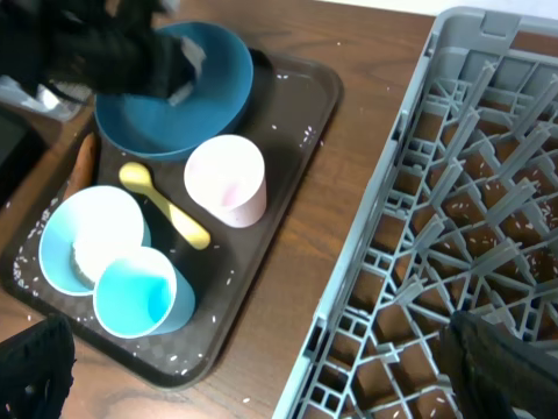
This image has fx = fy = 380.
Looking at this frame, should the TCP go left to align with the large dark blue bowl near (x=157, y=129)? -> Yes.
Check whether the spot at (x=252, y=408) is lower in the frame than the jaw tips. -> Yes.
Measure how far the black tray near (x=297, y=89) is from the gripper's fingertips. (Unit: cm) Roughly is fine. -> Something like 43 cm.
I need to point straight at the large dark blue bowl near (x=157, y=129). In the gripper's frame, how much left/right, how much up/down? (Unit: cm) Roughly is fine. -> It's 12 cm to the left and 4 cm down.
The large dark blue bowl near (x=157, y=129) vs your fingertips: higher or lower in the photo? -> In the photo, the large dark blue bowl near (x=157, y=129) appears higher than the fingertips.
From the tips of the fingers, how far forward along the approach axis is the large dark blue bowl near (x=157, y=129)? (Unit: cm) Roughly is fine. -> Around 42 cm to go.
